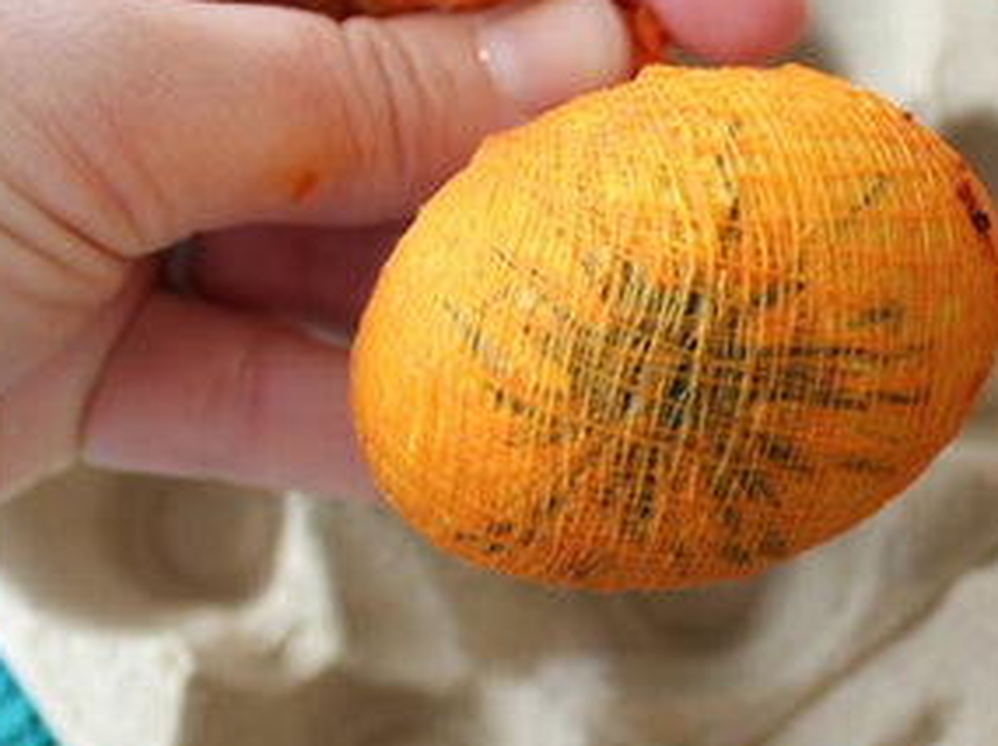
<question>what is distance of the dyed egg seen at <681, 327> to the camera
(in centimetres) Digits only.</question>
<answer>21.2</answer>
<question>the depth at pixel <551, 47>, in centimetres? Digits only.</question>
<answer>26.5</answer>
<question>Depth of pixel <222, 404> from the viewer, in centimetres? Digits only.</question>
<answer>29.4</answer>
